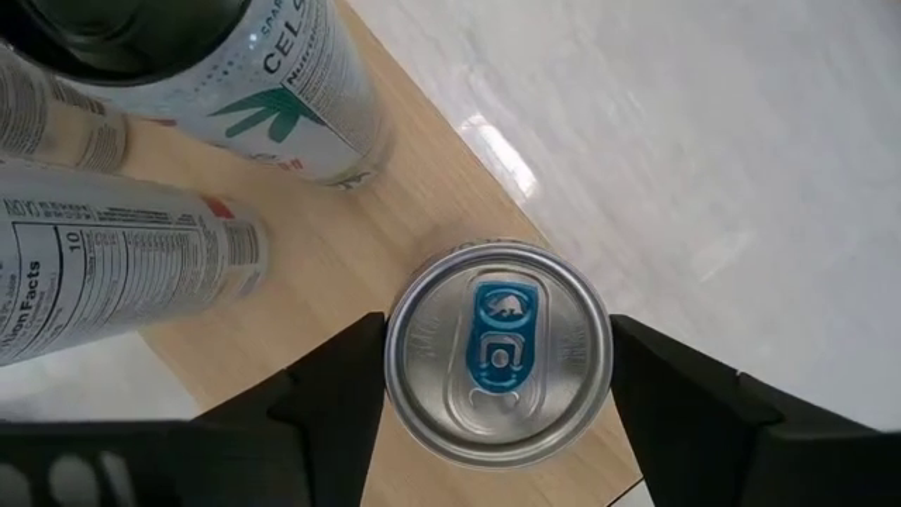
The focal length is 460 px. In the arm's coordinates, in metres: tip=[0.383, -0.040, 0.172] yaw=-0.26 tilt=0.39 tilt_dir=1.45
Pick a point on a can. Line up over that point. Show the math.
Can: pixel (499, 345)
Spot straight below the gripper: (500, 333)
Offset right in the image ≈ -0.001 m
Offset up in the image ≈ -0.001 m
Image right, in the arm's axes = (cos(yaw), sin(yaw)) = (cos(-0.26), sin(-0.26)) = (0.966, -0.257)
Image up, in the arm's axes = (-sin(yaw), cos(yaw)) = (0.257, 0.966)
Move = offset right * image right + offset up * image up = -0.001 * (0.966, -0.257) + (-0.001) * (0.257, 0.966) = (-0.001, -0.001) m
New position = tip + move = (0.383, -0.040) + (-0.001, -0.001) = (0.382, -0.041) m
Distance to move = sqrt((-0.001)^2 + (-0.001)^2) = 0.001 m
Lined up before the move (within 0.02 m)? 0.001 < 0.02, so yes
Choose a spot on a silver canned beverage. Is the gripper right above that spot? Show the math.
Silver canned beverage: pixel (235, 69)
Spot straight below the gripper: (500, 333)
Offset right in the image ≈ -0.053 m
Offset up in the image ≈ 0.054 m
Image right, in the arm's axes = (cos(yaw), sin(yaw)) = (cos(-0.26), sin(-0.26)) = (0.966, -0.257)
Image up, in the arm's axes = (-sin(yaw), cos(yaw)) = (0.257, 0.966)
Move = offset right * image right + offset up * image up = -0.053 * (0.966, -0.257) + 0.054 * (0.257, 0.966) = (-0.037, 0.066) m
New position = tip + move = (0.383, -0.040) + (-0.037, 0.066) = (0.346, 0.026) m
Distance to move = sqrt((-0.037)^2 + 0.066^2) = 0.076 m
Lined up (within 0.02 m)? 0.076 >= 0.02, so no
